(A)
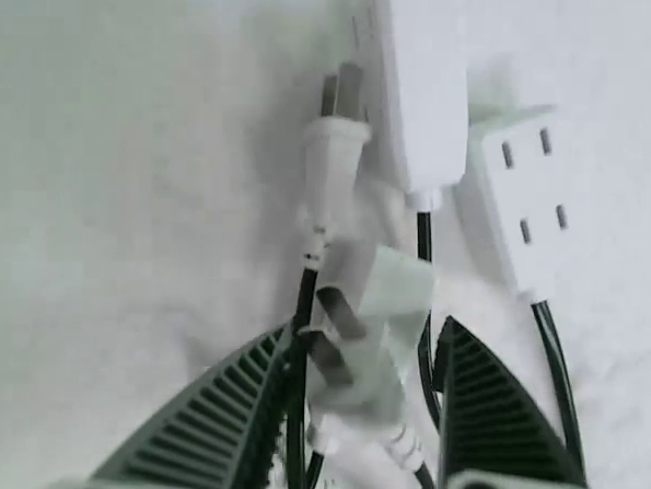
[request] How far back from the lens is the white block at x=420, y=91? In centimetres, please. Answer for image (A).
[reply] The picture puts the white block at x=420, y=91 at a depth of 11.1 centimeters.
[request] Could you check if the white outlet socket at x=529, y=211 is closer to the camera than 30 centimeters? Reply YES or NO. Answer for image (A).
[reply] YES
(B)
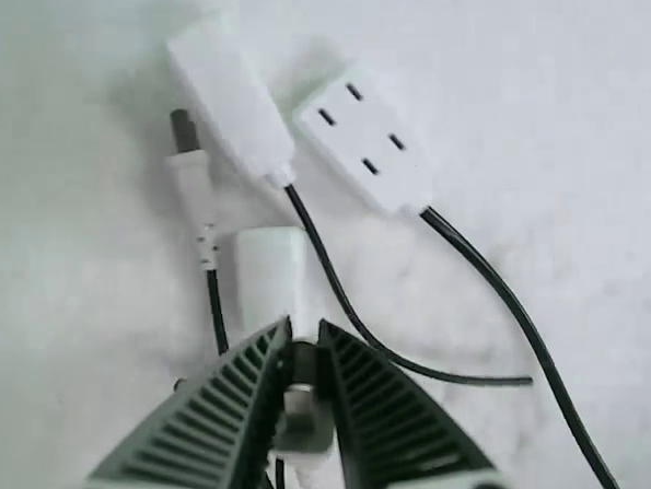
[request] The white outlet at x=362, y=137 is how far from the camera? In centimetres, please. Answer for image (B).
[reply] From where the picture was taken, the white outlet at x=362, y=137 is about 15.1 centimeters away.
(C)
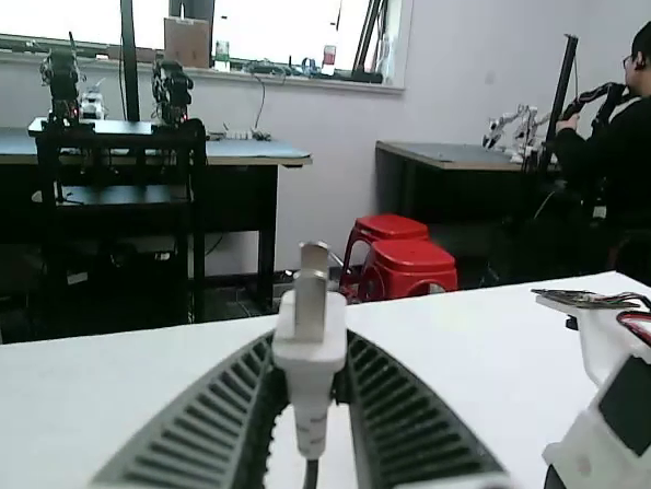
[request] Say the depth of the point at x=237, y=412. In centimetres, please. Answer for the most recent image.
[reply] Measured from the camera, the point at x=237, y=412 is 9.6 centimeters away.
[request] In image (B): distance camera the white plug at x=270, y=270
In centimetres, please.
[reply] The distance from the camera to the white plug at x=270, y=270 is 14.3 centimeters.
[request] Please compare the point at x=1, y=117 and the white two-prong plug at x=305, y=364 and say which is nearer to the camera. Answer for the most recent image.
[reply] Comparing the point at x=1, y=117 and the white two-prong plug at x=305, y=364, the smaller distance from the camera belongs to the white two-prong plug at x=305, y=364.
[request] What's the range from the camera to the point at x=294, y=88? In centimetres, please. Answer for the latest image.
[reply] The camera's distance to the point at x=294, y=88 comes out to 165.4 centimeters.
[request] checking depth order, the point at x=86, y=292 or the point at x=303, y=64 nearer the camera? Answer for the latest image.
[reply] Of the point at x=86, y=292 and the point at x=303, y=64, the lower depth value goes to the point at x=86, y=292.
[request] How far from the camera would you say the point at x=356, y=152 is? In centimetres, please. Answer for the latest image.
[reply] From the lens, the point at x=356, y=152 is about 181.8 centimeters away.
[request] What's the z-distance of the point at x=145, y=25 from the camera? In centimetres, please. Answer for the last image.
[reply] The distance from the camera to the point at x=145, y=25 is 137.9 centimeters.
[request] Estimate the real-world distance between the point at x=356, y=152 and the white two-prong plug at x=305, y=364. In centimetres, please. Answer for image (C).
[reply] From the point at x=356, y=152 to the white two-prong plug at x=305, y=364 it is 174.9 centimeters.
